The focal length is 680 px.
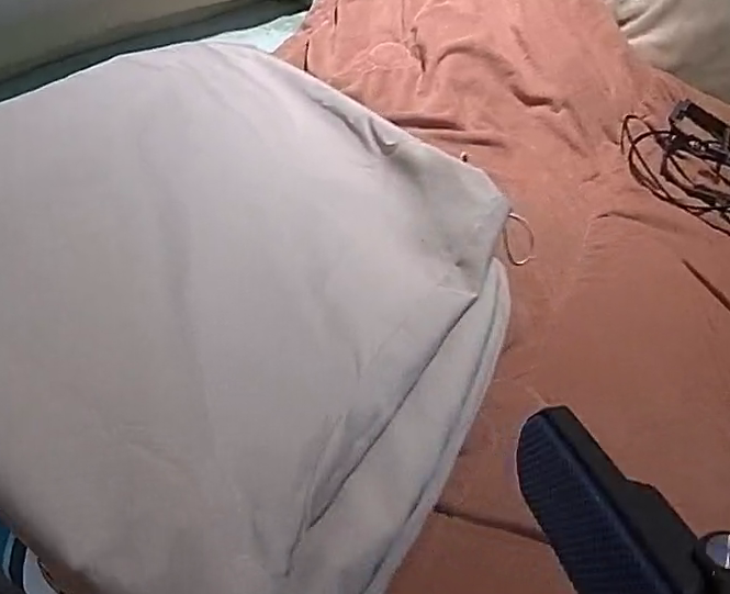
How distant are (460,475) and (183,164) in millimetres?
256

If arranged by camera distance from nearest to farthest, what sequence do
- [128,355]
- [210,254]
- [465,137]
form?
1. [128,355]
2. [210,254]
3. [465,137]

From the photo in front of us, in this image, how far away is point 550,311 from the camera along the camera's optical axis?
0.57m

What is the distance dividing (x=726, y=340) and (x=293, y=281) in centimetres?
50.5

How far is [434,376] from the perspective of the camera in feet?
1.08

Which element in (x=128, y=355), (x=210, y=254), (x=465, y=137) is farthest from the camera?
(x=465, y=137)

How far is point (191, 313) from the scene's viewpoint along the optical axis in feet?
0.98

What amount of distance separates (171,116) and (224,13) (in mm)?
517

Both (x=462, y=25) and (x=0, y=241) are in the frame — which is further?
(x=462, y=25)

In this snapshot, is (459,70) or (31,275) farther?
(459,70)

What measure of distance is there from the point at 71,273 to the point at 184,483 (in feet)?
0.37

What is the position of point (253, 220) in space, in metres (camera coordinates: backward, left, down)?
(-0.358, 0.060, -0.041)

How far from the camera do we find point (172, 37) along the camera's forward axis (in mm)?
758

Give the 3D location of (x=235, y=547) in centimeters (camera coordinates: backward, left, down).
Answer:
(-22.8, 4.3, 9.0)

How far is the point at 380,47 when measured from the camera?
79.8 cm

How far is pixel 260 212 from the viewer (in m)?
0.37

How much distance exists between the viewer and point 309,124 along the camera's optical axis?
0.45 metres

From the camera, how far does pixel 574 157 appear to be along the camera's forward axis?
2.605 feet

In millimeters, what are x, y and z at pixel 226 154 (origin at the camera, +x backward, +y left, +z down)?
(-393, 82, -85)

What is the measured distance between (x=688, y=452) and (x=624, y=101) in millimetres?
565

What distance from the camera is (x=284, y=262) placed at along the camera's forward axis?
0.34 meters

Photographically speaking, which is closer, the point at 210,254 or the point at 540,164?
the point at 210,254
